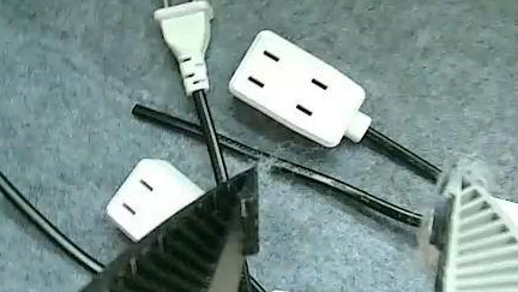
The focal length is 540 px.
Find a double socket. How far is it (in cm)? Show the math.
Location: (299, 88)
Opposite edges: (244, 58), (356, 125)
Size in the image = √((356 - 244)² + (125 - 58)²) = 131 px
True size ≈ 5.3 cm
Distance from the camera = focal length · true size / size in the image = 540 · 5.3 / 131 = 21.8 cm
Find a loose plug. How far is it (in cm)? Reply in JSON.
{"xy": [186, 30], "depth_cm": 23.4}
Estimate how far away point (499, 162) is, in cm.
22.2
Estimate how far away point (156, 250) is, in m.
0.100
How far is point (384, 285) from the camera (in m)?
0.222
